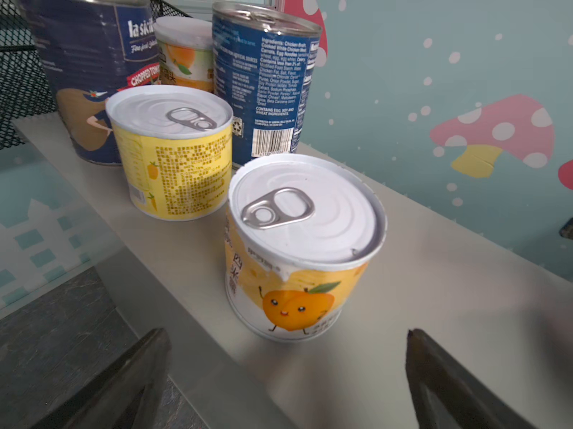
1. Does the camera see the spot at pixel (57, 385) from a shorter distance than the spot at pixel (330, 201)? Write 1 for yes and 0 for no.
0
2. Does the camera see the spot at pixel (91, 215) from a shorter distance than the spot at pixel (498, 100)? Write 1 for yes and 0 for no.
1
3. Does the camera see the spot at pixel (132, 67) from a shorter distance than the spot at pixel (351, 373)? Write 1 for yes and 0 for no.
0
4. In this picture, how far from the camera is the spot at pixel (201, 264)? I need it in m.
0.149 metres.
